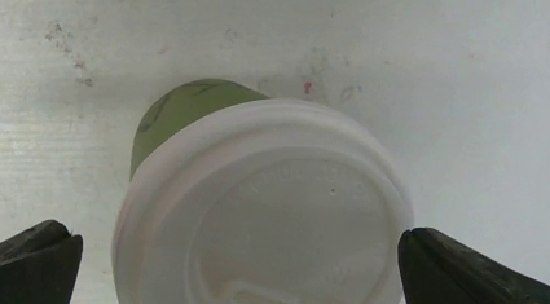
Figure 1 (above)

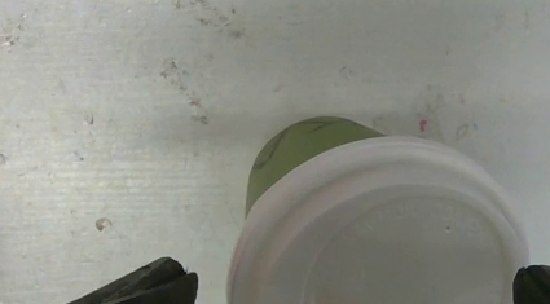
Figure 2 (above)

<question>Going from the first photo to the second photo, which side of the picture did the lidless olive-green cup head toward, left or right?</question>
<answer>Right.</answer>
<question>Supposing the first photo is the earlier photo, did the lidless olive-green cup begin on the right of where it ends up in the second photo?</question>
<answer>No.</answer>
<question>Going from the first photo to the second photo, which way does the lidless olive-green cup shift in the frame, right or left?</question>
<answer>Right.</answer>
